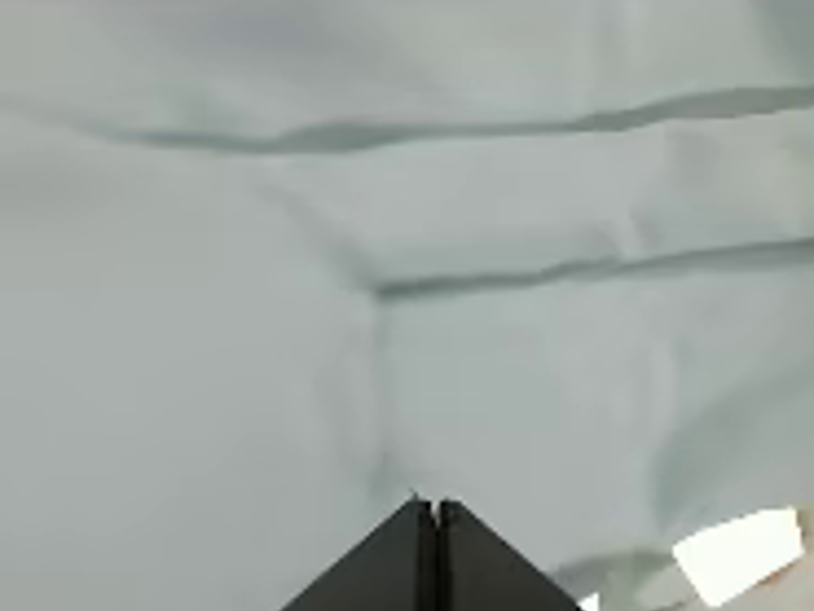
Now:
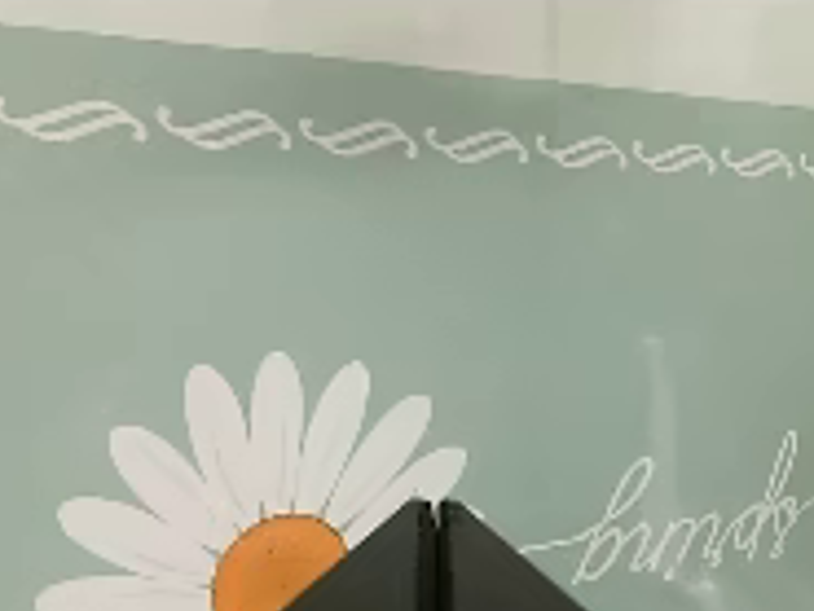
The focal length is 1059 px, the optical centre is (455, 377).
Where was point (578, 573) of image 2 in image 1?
out of view
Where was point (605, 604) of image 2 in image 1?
out of view
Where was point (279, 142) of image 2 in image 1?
out of view
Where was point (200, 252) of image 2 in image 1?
out of view
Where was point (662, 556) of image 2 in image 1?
out of view
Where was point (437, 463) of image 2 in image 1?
out of view
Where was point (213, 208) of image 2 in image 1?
out of view
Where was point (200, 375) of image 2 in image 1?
out of view
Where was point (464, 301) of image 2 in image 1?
out of view
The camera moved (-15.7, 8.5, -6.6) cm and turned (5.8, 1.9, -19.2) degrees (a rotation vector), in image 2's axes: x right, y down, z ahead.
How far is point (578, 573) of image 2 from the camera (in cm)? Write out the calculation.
Same point in image 1: out of view, so can't triangulate
Depth by eye: about 32.1 cm
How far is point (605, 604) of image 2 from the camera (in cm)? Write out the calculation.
Same point in image 1: out of view, so can't triangulate
Depth by eye: about 32.9 cm
